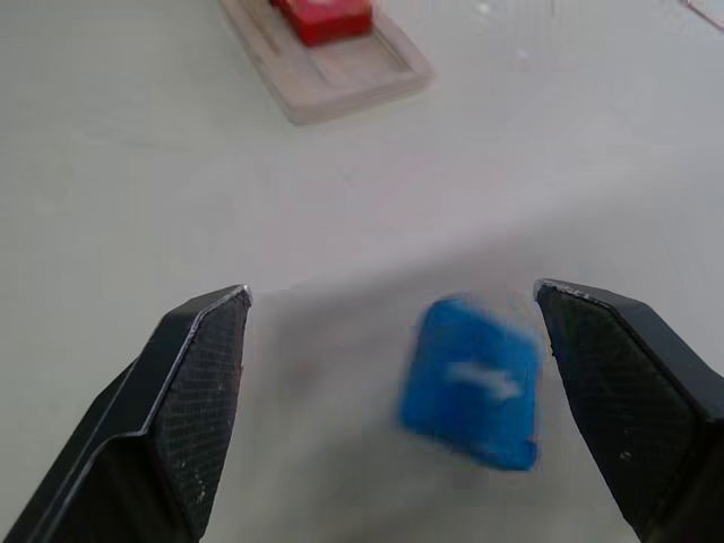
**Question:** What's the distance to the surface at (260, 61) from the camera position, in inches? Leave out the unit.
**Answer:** 6.7

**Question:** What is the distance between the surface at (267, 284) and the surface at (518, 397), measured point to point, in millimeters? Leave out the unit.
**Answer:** 69

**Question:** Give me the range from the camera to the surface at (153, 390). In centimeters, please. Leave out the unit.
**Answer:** 6.1

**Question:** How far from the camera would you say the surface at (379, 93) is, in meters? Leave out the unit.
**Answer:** 0.164

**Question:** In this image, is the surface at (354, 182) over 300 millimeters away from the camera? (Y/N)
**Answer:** N

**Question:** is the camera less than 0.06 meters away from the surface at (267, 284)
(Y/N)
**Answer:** N

